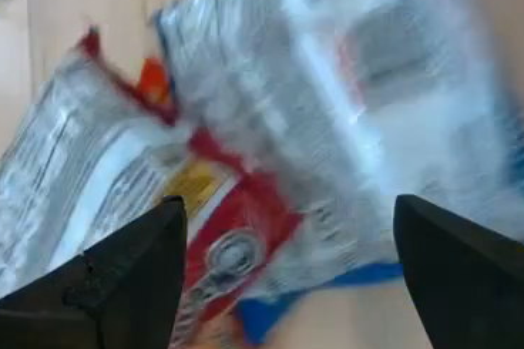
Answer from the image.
With zero at the image's left edge, would a horizontal ruler reading at the red-and-silver packet at pixel <130, 204> exceed one at the blue-edged packet at pixel <359, 76>?
Answer:
No.
After applying np.flipud to the image, which would appear lower, the blue-edged packet at pixel <359, 76> or the red-and-silver packet at pixel <130, 204>?
Answer:
The blue-edged packet.
Someone named the side of the blue-edged packet at pixel <359, 76> that the red-and-silver packet at pixel <130, 204> is on and got it wrong. Which side did they name, right or left?
Answer:
Right.
